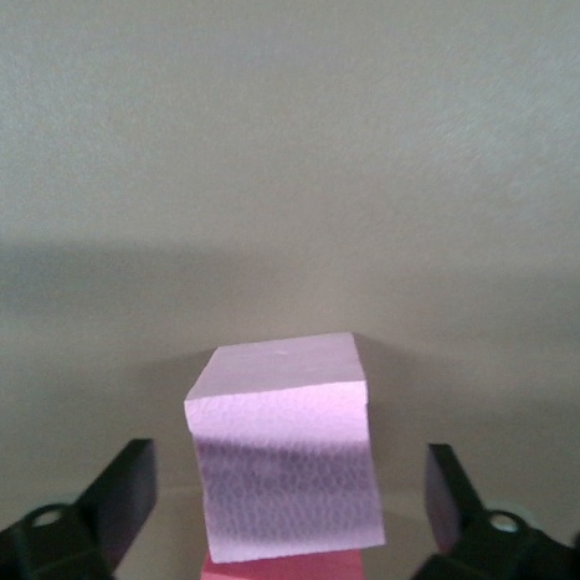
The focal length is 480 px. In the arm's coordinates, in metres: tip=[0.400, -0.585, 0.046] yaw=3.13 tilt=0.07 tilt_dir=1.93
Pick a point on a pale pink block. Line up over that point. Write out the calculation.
Pale pink block: pixel (285, 450)
Going straight down, the gripper lands at: (291, 469)
Gap right in the picture ~ 0.000 m
Gap up in the picture ~ 0.018 m
Picture right, in the arm's axes = (cos(yaw), sin(yaw)) = (cos(3.13), sin(3.13)) = (-1.000, 0.012)
Picture up, in the arm's axes = (-sin(yaw), cos(yaw)) = (-0.012, -1.000)
Move = gap right * picture right + gap up * picture up = 0.000 * (-1.000, 0.012) + 0.018 * (-0.012, -1.000) = (0.000, -0.018) m
New position = tip + move = (0.400, -0.585) + (0.000, -0.018) = (0.400, -0.603) m
Length of the move = sqrt(0.000**2 + (-0.018)**2) = 0.018 m
Lined up to begin with (within 0.02 m)? 0.018 < 0.02, so yes
